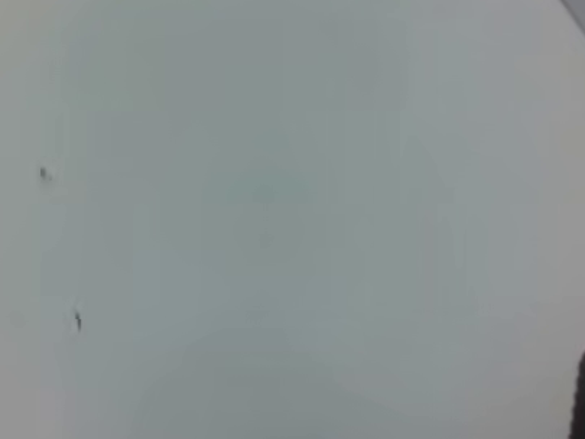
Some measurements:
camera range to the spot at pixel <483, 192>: 18.4 in
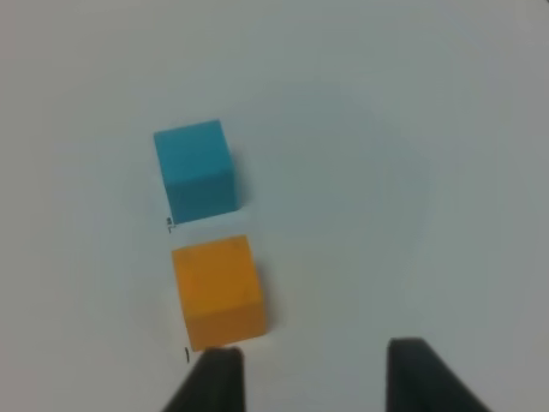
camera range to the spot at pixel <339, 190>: 18.3 in
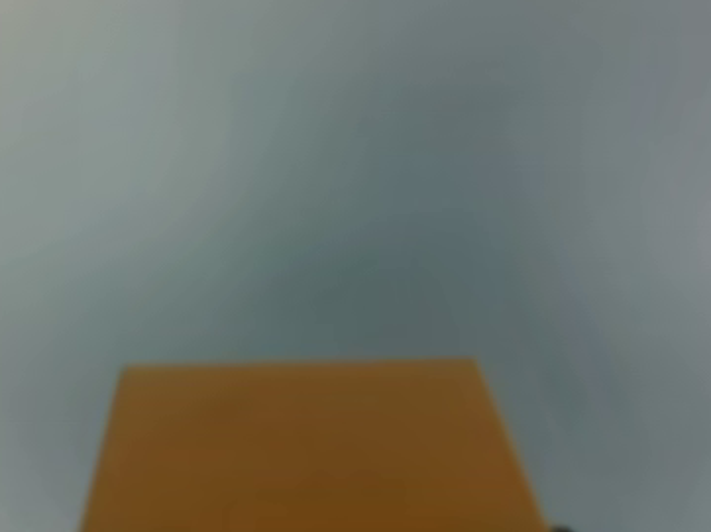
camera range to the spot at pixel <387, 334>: 10.0 in
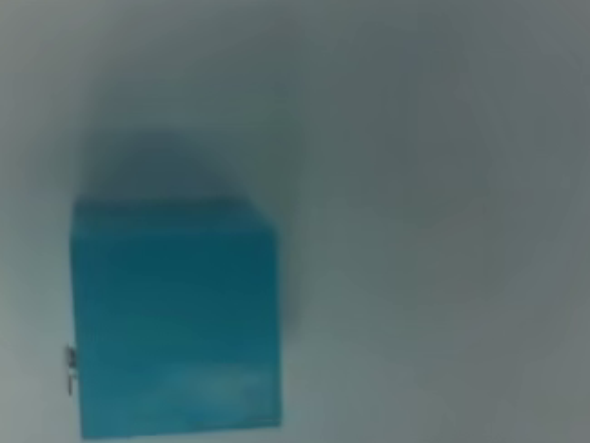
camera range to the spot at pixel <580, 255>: 11.2 in
